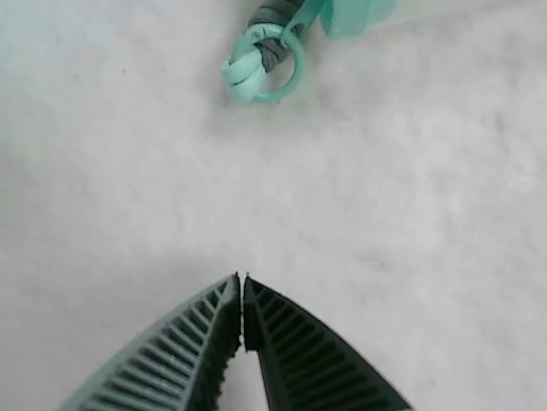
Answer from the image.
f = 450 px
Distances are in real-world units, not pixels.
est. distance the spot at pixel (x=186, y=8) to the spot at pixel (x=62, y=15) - 0.054 meters
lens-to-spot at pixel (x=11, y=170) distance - 0.181 meters
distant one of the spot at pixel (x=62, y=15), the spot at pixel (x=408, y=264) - the spot at pixel (x=62, y=15)
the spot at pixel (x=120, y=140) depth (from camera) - 0.178 meters
